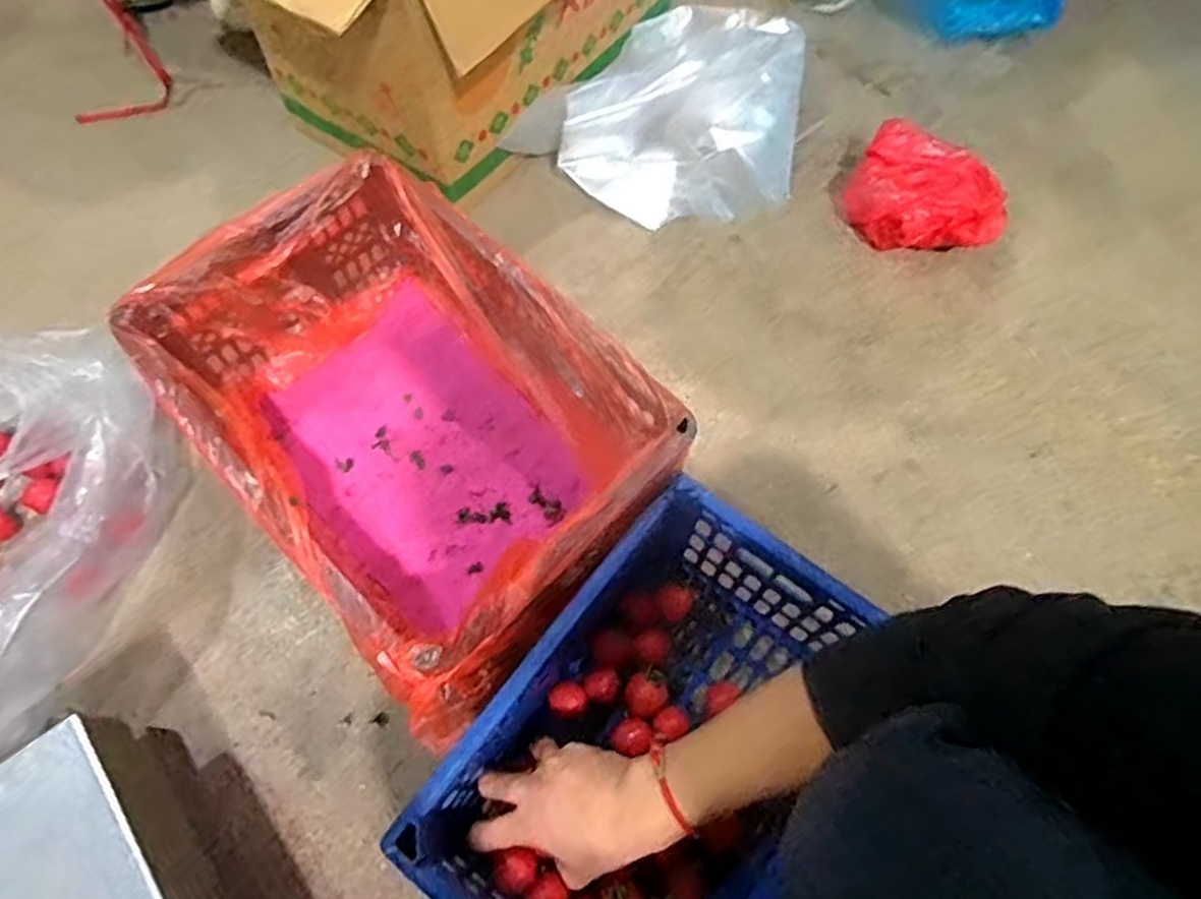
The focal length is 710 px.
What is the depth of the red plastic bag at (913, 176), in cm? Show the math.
Edges: (840, 194), (1006, 194)
True size ~ 21.0 cm
Apparent size = 1006 - 840 = 166 px
Distance = focal length * true size / apparent size = 710 * 21.0 / 166 = 89.8 cm
